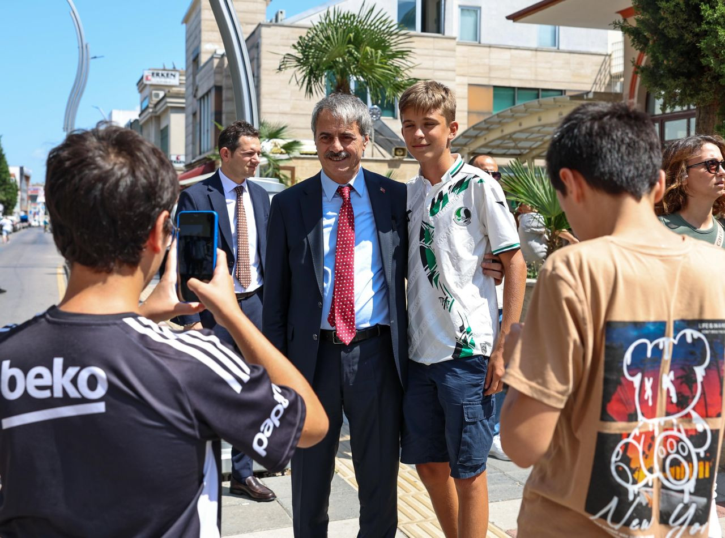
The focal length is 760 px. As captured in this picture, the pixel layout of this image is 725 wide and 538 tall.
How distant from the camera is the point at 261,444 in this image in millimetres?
1659

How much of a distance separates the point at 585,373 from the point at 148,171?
1.07 m

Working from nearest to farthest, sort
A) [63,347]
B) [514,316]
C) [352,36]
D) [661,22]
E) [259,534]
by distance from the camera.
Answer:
[63,347] < [514,316] < [259,534] < [661,22] < [352,36]

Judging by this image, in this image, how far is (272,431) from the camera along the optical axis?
1.68 m

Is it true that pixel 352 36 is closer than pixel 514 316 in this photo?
No

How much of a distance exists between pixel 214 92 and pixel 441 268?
3234cm

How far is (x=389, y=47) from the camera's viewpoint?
15203 millimetres

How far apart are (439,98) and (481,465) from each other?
1634 mm

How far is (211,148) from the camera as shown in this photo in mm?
35875

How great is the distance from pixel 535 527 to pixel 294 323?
175 centimetres

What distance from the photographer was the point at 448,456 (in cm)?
337

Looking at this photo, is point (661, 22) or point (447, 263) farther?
point (661, 22)

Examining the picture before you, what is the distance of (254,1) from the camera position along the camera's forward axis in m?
34.8

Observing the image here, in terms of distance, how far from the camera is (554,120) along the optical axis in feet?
68.8

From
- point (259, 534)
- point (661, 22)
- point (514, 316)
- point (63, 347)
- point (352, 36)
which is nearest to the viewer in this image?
point (63, 347)

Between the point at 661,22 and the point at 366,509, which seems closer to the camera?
the point at 366,509

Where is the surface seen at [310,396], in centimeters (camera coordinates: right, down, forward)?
(-12, 30, 180)

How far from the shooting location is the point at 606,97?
82.4 ft

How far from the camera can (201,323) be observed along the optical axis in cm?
477

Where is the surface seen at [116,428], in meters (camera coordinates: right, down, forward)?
(-0.50, 0.32, 1.54)

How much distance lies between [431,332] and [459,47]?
102 feet

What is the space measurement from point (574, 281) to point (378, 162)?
24.3 meters

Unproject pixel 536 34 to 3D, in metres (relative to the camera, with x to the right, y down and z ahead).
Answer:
(7.89, -10.61, 34.56)
